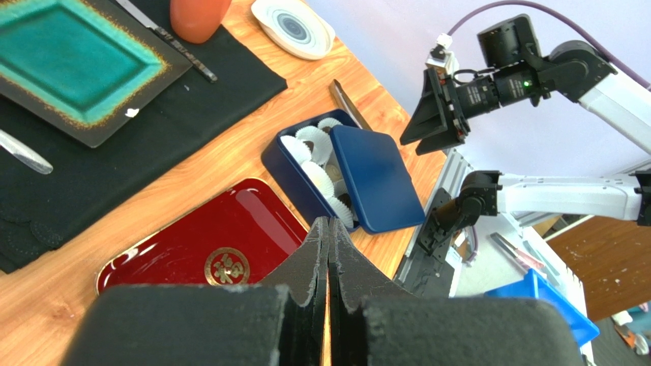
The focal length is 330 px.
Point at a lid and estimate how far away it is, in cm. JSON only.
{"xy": [383, 194], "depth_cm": 54.5}
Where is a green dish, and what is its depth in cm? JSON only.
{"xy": [89, 66], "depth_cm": 40.6}
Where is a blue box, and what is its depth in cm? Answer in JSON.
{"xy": [534, 287], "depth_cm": 58.1}
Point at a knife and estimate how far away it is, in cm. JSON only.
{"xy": [173, 39], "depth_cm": 51.1}
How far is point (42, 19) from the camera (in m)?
0.401
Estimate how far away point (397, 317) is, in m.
0.031
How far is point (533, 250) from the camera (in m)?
0.907
